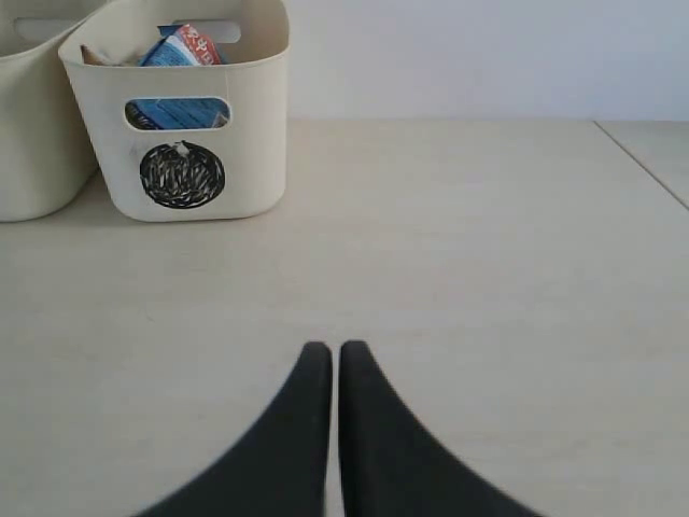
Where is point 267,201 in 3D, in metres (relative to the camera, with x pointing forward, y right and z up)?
(0.481, -0.069, 0.031)

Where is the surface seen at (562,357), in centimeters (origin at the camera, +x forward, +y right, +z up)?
(35.2, 14.4, -8.0)

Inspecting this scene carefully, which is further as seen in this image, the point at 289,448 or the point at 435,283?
the point at 435,283

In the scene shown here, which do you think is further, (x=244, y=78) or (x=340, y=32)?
(x=340, y=32)

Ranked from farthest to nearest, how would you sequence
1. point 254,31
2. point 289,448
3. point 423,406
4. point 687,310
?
point 254,31 > point 687,310 > point 423,406 > point 289,448

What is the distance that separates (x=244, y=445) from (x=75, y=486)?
0.26 m

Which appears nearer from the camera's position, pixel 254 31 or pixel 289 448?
pixel 289 448

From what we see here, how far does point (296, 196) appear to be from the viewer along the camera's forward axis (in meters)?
0.52

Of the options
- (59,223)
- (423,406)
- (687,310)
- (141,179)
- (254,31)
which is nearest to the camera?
(423,406)

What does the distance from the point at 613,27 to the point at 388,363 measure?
0.49m

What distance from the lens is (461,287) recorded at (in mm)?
408

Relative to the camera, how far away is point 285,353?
350 millimetres

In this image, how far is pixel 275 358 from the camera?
34.7cm

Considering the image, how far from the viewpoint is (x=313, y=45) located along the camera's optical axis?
0.61 metres

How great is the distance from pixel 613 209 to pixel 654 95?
24.0 centimetres

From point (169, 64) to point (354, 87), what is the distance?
10.70 inches

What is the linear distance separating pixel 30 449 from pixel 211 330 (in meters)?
0.12

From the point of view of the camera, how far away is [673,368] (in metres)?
0.35

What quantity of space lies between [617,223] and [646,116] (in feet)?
0.86

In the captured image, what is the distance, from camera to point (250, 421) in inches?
12.11

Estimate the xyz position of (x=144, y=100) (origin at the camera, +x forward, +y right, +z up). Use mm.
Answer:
(401, -149, 102)

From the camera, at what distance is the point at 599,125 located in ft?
2.19

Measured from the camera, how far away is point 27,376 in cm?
33.3
